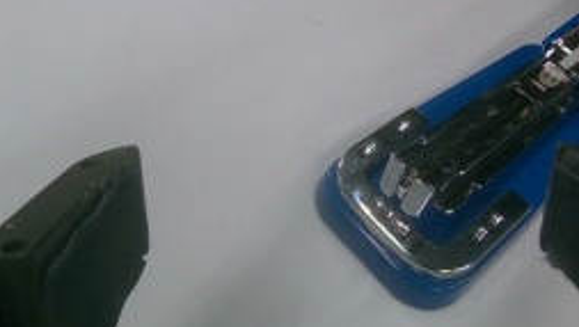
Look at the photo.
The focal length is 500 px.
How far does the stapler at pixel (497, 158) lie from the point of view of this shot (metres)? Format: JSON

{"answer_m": 0.159}

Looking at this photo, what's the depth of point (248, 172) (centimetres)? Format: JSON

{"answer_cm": 17.7}

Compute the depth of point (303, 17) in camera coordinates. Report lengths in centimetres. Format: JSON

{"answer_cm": 23.0}

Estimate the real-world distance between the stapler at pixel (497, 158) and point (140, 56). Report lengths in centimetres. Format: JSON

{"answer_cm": 14.3}

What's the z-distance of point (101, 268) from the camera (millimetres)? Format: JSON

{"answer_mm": 80}

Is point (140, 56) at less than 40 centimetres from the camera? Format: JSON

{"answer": true}

